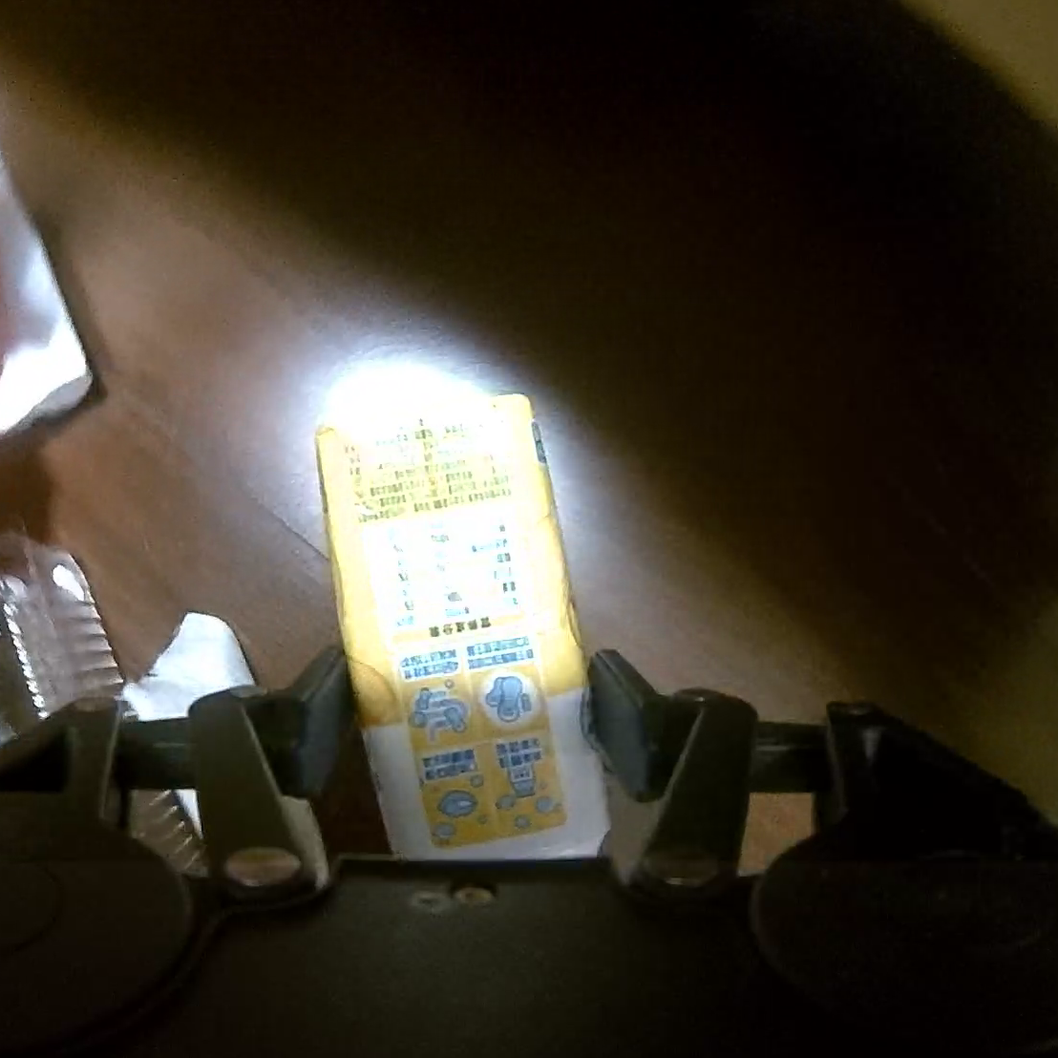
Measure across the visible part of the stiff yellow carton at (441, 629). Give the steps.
Real size: about 4.1 cm
Endpoints: (344, 649), (573, 603)
Size in the image = sqrt((573 - 344)^2 + (649 - 603)^2) = 234 px
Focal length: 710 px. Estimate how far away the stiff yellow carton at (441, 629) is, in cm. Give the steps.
Depth = focal length * real size / size in the image = 710 * 4.1 / 234 = 12.4 cm
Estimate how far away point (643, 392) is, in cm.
24.5
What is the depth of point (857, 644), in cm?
23.6
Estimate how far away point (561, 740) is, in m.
0.120
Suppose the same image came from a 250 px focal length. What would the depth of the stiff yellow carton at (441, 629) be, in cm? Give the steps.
Depth = focal length * real size / size in the image = 250 * 4.1 / 234 = 4.4 cm
